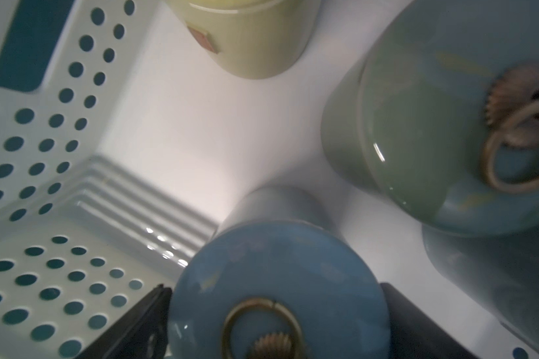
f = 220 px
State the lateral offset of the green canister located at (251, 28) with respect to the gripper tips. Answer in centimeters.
1.2 centimeters to the left
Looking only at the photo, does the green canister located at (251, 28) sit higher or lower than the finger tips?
higher
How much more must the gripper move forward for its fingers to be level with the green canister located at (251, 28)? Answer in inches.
1.5 inches
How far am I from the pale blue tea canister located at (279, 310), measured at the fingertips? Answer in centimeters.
3.3 centimeters
